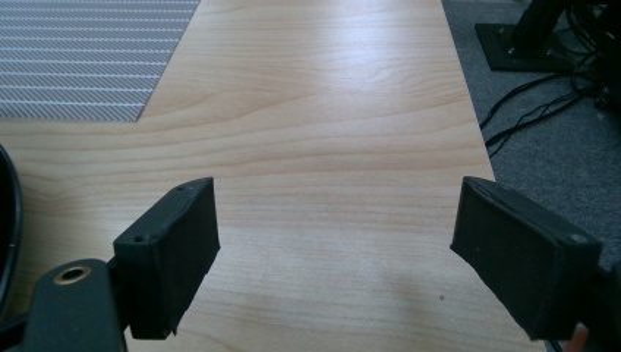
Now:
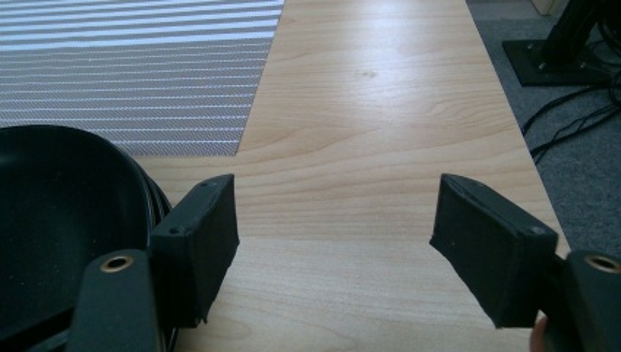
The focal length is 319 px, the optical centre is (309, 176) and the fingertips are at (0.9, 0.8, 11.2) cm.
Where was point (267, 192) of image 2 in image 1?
[167, 167]
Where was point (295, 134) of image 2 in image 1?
[212, 98]
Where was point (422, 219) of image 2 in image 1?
[350, 202]
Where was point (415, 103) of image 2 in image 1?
[357, 67]
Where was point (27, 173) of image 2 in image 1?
out of view
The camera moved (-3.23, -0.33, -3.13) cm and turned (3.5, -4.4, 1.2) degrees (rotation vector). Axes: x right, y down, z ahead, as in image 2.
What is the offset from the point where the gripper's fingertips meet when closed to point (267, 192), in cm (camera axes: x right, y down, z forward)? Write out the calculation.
In image 1: (167, 167)
Lens distortion: small
Without the rotation = (167, 167) rotated by (-3.5, 4.4, -1.2) degrees = (195, 189)
Disparity in x = 195 − 267 = -72 px
Pixels from centre = 195 − 309 = -114 px
Depth = (focal length × move right − pixels from centre × move ahead) ÷ disparity = (319 × (-3.23) − (-114) × (-3.13)) ÷ (-72) = (-1030.37 − 356.82) ÷ (-72) = -1387.19 ÷ (-72) = 19.3 cm
Right of the camera = (x − centre x) × depth ÷ focal length = (267 − 309) × 19.3 ÷ 319 = -2.5 cm
Down from the camera = (y − centre y) × depth ÷ focal length = (192 − 176) × 19.3 ÷ 319 = 1.0 cm
Offset = (right, down, depth) − fingertips = (-2.5, 1.0, 19.3) − (0.9, 0.8, 11.2) = (-3.4, 0.2, 8.1) cm
Between the fingers? no
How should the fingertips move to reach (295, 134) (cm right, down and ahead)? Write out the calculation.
In image 1: (212, 98)
Lens distortion: small
Without the rotation = (212, 98) rotated by (-3.5, 4.4, -1.2) degrees = (238, 121)
Disparity in x = 238 − 295 = -57 px
Pixels from centre = 238 − 309 = -71 px
Depth = (focal length × move right − pixels from centre × move ahead) ÷ disparity = (319 × (-3.23) − (-71) × (-3.13)) ÷ (-57) = (-1030.37 − 222.23) ÷ (-57) = -1252.6 ÷ (-57) = 22.0 cm
Right of the camera = (x − centre x) × depth ÷ focal length = (295 − 309) × 22.0 ÷ 319 = -1.0 cm
Down from the camera = (y − centre y) × depth ÷ focal length = (134 − 176) × 22.0 ÷ 319 = -2.9 cm
Offset = (right, down, depth) − fingertips = (-1.0, -2.9, 22.0) − (0.9, 0.8, 11.2) = (-1.9, -3.7, 10.8) cm
Between the fingers? no
